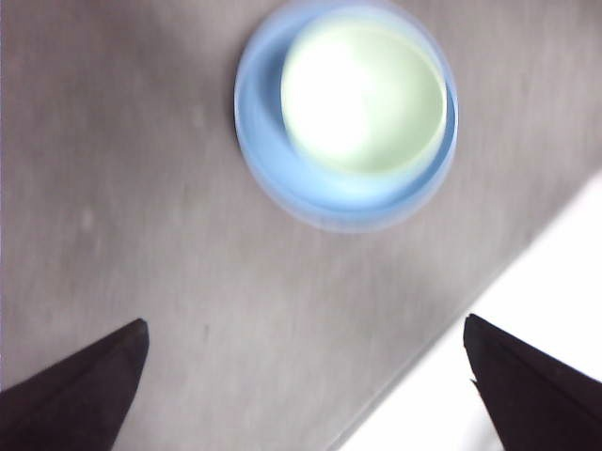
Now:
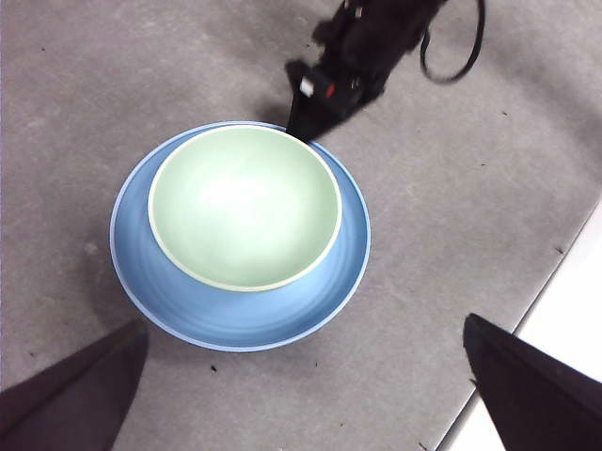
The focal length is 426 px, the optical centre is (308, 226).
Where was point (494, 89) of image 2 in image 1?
[521, 44]
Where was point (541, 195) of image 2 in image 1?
[530, 181]
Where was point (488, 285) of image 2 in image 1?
[454, 270]
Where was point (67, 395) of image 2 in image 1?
on the gripper
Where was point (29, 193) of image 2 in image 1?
[17, 154]
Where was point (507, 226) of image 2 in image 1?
[487, 213]
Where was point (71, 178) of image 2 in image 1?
[57, 139]
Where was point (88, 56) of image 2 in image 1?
out of view
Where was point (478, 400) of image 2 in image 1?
[420, 366]
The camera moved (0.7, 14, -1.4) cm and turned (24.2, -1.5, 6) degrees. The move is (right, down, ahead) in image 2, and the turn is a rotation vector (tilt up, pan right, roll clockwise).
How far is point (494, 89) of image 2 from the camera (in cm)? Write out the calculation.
Match in image 1: (521, 44)
Lens distortion: small
Corrected for the turn = (521, 44) rotated by (-24.2, 1.5, -6) degrees = (506, 213)
Shift in y = 213 - 89 = 124 px
Pixels from centre = 213 - 226 = -13 px
Depth = (focal length * move down - pixels from centre * move ahead) / shift = (426 * 14 - (-13) * (-1.4)) / 124 = (5964 - 18.2) / 124 = 5945.8 / 124 = 48.0 cm
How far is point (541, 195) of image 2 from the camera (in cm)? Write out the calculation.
Match in image 1: (530, 181)
Lens distortion: small
Corrected for the turn = (530, 181) rotated by (-24.2, 1.5, -6) degrees = (556, 341)
Shift in y = 341 - 195 = 146 px
Pixels from centre = 341 - 226 = 115 px
Depth = (focal length * move down - pixels from centre * move ahead) / shift = (426 * 14 - 115 * (-1.4)) / 146 = (5964 - (-161)) / 146 = 6125 / 146 = 42.0 cm
